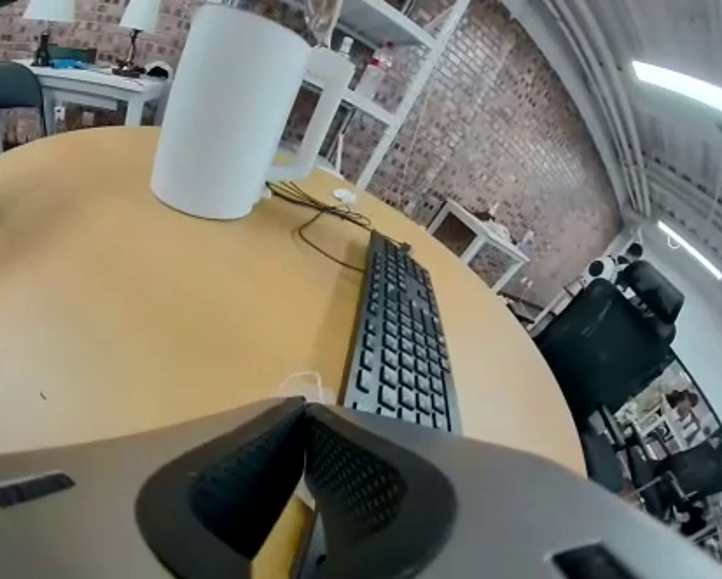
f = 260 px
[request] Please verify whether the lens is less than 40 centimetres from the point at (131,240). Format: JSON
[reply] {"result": true}
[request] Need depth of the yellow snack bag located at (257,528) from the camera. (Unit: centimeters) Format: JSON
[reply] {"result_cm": null}
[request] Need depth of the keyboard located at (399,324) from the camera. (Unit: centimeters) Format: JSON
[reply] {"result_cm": 27.4}
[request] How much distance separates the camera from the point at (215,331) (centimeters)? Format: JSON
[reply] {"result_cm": 17.1}
